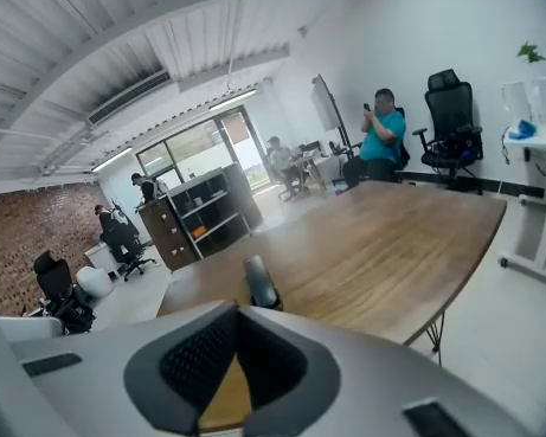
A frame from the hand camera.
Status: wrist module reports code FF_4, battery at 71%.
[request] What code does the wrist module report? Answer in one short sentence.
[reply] The wrist module reports code FF_4.
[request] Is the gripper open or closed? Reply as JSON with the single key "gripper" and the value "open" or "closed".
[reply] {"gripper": "closed"}
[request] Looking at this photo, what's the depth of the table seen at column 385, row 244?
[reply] 0.39 meters
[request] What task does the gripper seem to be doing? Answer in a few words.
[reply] Reaching toward a dark object
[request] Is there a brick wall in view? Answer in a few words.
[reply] Yes, on the left.
